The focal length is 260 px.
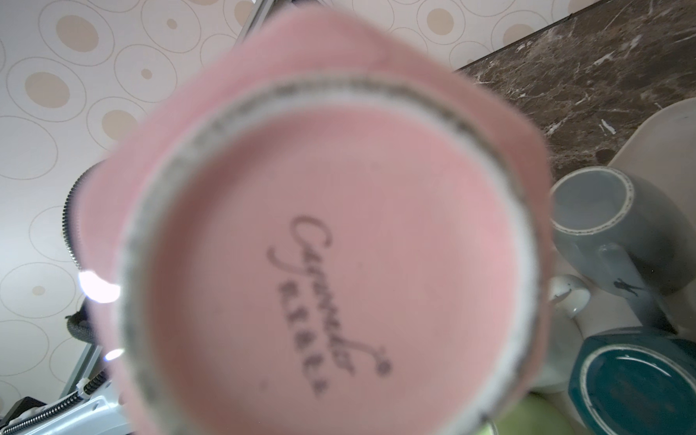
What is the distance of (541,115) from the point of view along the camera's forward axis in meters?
0.362

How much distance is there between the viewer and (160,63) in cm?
55.5

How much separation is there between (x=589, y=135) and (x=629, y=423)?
0.293 metres

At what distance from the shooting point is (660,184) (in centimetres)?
22.8

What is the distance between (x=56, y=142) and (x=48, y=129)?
0.023m

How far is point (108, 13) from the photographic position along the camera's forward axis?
20.31 inches

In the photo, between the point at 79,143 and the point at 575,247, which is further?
the point at 79,143

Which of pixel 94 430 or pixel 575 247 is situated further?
pixel 94 430

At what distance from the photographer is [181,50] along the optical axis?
22.31 inches

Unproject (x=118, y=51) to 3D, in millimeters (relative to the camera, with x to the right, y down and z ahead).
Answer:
(-448, -303, 527)

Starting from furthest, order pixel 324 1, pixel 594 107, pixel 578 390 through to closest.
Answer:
pixel 324 1, pixel 594 107, pixel 578 390

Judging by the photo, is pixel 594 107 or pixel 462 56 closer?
pixel 594 107

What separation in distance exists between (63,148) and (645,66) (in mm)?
895

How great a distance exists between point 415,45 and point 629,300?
2.050 ft

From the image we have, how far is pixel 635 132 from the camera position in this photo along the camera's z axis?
25.1cm

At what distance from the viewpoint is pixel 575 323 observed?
9.56 inches

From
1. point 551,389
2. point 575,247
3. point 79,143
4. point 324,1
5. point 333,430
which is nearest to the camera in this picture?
point 333,430

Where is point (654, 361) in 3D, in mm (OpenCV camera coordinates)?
(153, 67, 125)

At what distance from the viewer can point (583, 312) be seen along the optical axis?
241mm

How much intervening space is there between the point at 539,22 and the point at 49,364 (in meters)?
1.103

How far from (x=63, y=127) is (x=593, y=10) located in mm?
899

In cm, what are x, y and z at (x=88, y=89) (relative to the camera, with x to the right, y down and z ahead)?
(-49.5, -22.9, 51.6)

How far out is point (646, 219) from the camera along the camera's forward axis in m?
0.164
